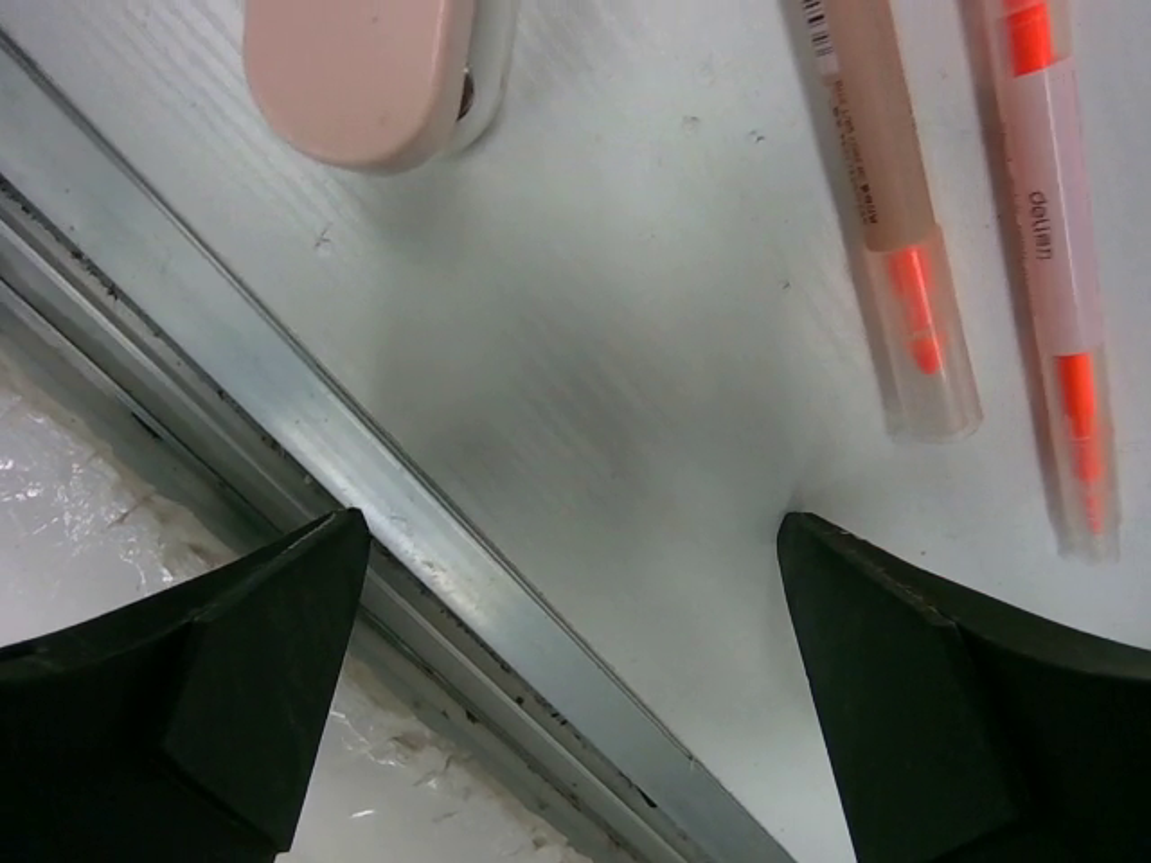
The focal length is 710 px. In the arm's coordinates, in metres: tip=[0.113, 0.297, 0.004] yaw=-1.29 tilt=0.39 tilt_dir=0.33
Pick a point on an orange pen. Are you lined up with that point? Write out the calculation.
Orange pen: at (1029, 31)
Going straight down, the gripper lands at: (569, 524)
Offset right in the picture ≈ 0.071 m
Offset up in the picture ≈ 0.090 m
Picture right, in the arm's axes = (cos(yaw), sin(yaw)) = (cos(-1.29), sin(-1.29)) = (0.277, -0.961)
Picture up, in the arm's axes = (-sin(yaw), cos(yaw)) = (0.961, 0.277)
Move = offset right · picture right + offset up · picture up = 0.071 · (0.277, -0.961) + 0.090 · (0.961, 0.277) = (0.106, -0.043) m
Goal = tip + move = (0.113, 0.297) + (0.106, -0.043) = (0.219, 0.254) m
Length of the move = √(0.106² + (-0.043)²) = 0.114 m
Lined up (within 0.02 m)? 0.114 ≥ 0.02, so no
